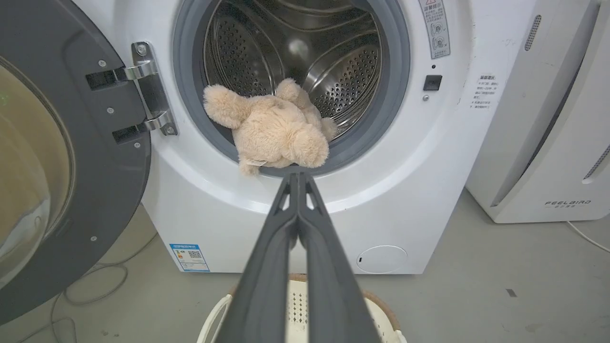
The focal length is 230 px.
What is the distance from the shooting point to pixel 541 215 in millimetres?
668

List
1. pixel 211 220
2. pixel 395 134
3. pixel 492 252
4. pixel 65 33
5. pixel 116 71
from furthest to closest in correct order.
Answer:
pixel 492 252 > pixel 211 220 > pixel 395 134 > pixel 116 71 > pixel 65 33

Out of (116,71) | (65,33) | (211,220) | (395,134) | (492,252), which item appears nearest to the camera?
(65,33)

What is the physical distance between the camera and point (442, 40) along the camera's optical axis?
0.301 m

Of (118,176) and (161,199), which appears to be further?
(161,199)

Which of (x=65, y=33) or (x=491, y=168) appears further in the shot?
(x=491, y=168)

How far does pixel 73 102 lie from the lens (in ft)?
0.871

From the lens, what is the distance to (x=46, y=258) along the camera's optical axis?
30.1 centimetres

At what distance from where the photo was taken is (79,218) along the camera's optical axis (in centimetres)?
31.2

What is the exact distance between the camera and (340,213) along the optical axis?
1.481 feet

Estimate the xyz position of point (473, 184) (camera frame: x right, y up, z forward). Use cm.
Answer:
(60.0, -6.4, 79.8)

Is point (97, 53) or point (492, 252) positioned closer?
point (97, 53)

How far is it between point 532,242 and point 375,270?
0.506m

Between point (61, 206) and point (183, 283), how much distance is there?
39.6 centimetres

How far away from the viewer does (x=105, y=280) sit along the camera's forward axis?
609 mm

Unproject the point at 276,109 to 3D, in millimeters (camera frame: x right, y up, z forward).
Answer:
(-42, 91, 374)

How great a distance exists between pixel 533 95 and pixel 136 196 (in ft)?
2.906

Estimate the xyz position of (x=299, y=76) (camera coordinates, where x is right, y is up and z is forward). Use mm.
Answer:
(-8, 258, 669)

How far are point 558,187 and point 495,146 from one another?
188 millimetres

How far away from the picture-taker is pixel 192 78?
34.3cm

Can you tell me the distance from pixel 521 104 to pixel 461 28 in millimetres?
484

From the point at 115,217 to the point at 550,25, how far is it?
0.953 metres

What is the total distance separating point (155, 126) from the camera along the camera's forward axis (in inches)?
13.81
